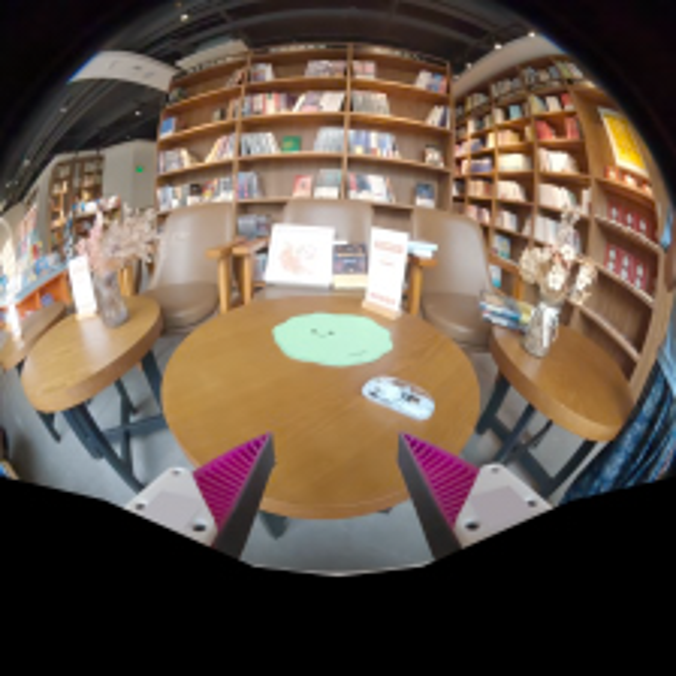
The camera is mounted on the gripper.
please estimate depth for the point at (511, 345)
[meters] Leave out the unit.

0.583

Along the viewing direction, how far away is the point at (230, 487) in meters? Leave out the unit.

0.093

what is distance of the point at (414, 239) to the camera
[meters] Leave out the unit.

1.199

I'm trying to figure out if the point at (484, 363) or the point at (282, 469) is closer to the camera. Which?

point at (282, 469)

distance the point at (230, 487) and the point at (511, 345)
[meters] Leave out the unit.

0.701

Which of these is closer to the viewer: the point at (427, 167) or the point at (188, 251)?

point at (188, 251)

